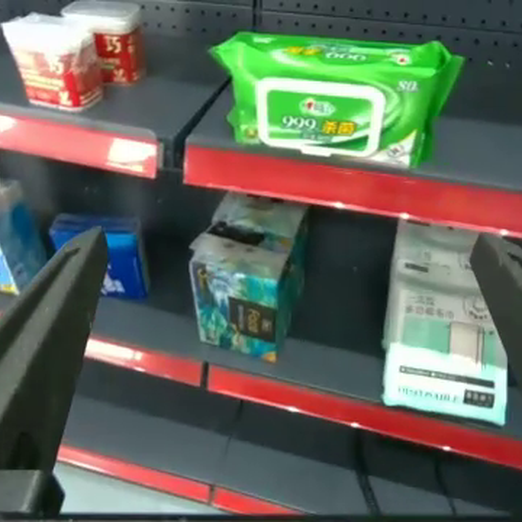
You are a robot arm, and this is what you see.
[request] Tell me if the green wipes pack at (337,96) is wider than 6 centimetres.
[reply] Yes
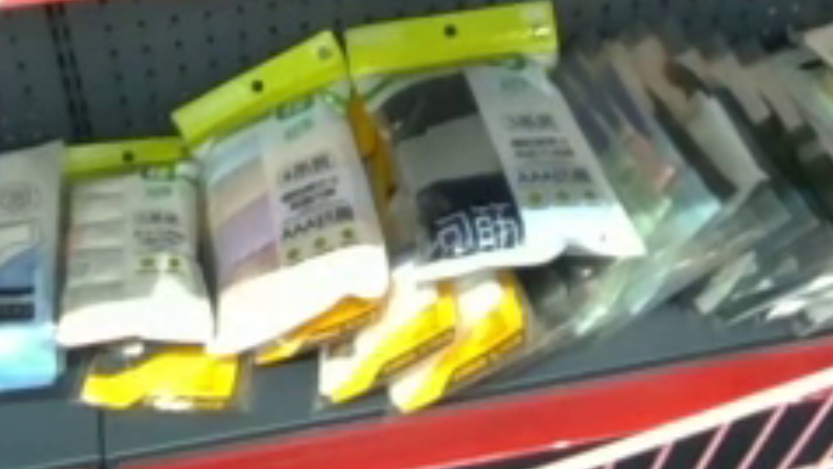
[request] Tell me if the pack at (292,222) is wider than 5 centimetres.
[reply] Yes
